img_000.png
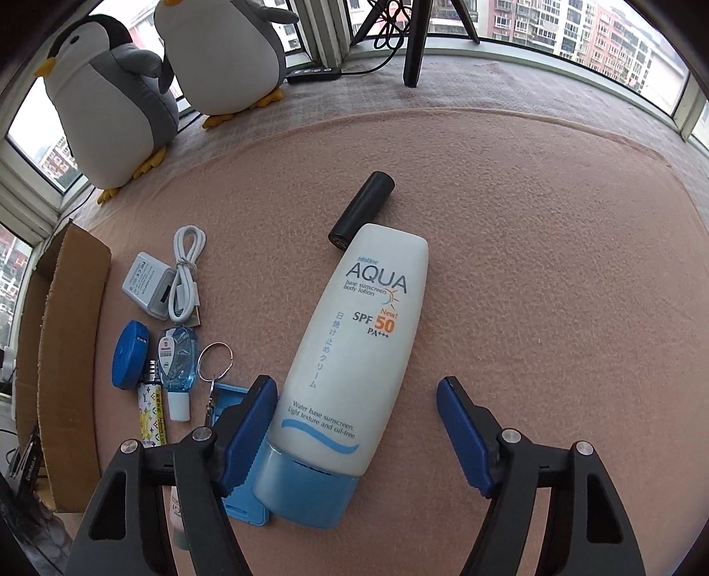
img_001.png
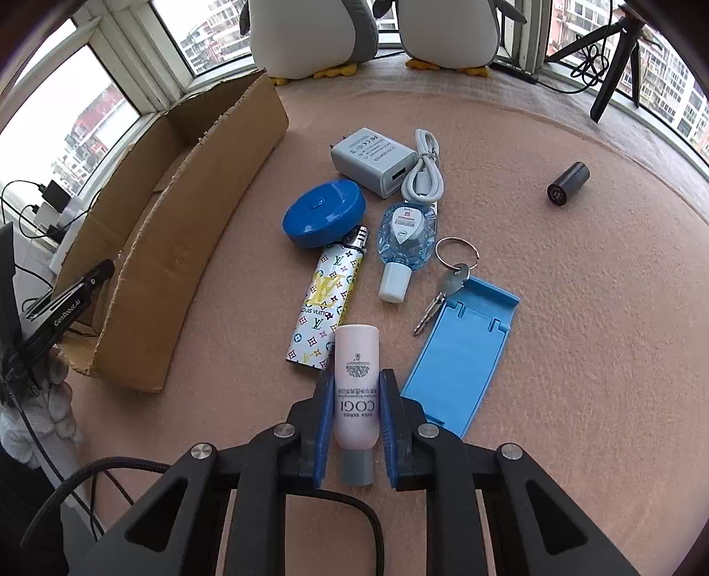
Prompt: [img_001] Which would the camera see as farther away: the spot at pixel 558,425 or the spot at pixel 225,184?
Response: the spot at pixel 225,184

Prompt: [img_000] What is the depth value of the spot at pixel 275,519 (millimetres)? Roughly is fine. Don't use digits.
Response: one hundred eight millimetres

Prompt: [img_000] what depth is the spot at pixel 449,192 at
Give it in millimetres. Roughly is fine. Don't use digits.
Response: one hundred fifty-six millimetres

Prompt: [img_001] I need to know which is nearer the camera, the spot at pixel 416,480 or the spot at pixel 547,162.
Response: the spot at pixel 416,480

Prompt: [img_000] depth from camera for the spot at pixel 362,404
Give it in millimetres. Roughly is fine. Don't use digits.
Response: ninety-eight millimetres

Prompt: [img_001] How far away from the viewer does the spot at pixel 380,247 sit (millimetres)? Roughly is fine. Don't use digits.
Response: one hundred thirty-nine millimetres

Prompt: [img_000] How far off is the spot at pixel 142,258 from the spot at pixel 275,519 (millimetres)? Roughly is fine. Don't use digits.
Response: one hundred ninety millimetres

